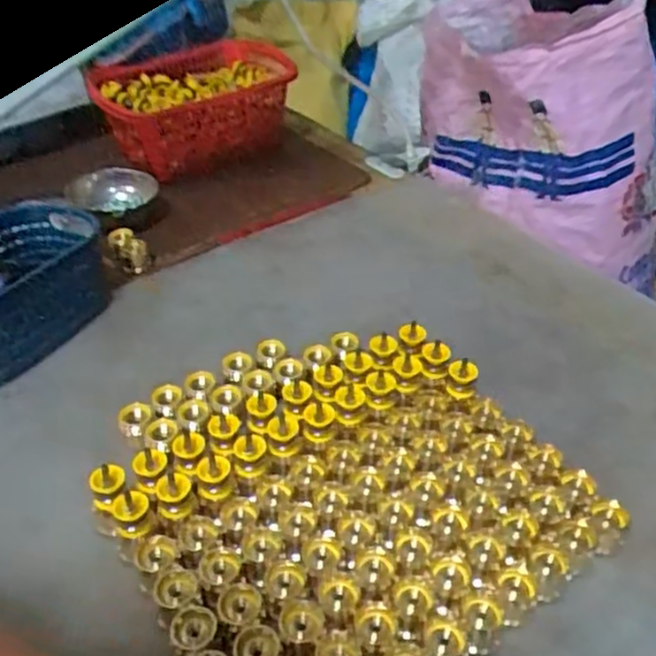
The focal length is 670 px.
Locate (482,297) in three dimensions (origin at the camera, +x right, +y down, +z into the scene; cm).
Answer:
(16.6, -3.3, 72.1)

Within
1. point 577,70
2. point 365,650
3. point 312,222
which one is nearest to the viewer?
point 365,650

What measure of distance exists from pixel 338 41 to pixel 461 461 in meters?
0.947

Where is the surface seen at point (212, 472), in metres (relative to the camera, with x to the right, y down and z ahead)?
(-0.086, 0.108, 0.502)

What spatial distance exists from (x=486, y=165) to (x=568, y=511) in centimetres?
51.9

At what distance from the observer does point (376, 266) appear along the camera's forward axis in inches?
30.72

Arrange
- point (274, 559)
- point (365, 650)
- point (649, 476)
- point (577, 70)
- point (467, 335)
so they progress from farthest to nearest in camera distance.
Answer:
point (577, 70) → point (467, 335) → point (649, 476) → point (274, 559) → point (365, 650)

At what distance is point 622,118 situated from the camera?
0.789 m

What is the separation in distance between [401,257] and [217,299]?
0.218 m

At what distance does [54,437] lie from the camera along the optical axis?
598mm

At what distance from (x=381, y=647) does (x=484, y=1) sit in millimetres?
924

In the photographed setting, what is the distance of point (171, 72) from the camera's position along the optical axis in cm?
94.1

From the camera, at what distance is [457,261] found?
76.8cm

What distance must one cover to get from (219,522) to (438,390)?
22.2 cm

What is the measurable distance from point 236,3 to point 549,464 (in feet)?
3.508

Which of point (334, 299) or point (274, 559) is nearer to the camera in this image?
point (274, 559)

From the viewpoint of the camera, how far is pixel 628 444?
23.84 inches

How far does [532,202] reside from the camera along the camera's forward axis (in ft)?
2.790

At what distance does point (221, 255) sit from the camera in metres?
0.803

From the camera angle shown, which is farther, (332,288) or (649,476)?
(332,288)

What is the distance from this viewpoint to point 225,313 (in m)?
0.734

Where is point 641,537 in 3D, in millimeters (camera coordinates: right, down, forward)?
(237, 159, 509)

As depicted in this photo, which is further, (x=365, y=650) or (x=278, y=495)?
(x=278, y=495)
